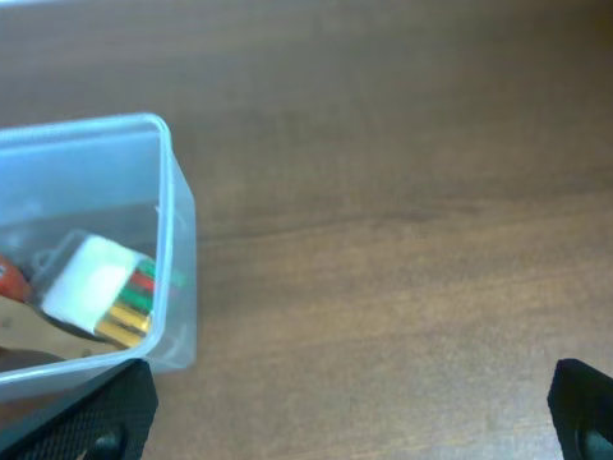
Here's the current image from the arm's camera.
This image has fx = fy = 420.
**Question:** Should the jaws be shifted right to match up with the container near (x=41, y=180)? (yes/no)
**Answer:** no

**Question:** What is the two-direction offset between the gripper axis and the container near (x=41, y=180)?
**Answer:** left 26.0 cm / down 3.6 cm

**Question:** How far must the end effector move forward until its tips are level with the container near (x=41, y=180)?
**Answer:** 26.0 cm

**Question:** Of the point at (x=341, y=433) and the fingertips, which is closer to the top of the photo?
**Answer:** the fingertips

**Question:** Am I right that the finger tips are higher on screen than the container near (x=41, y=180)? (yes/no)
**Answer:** no

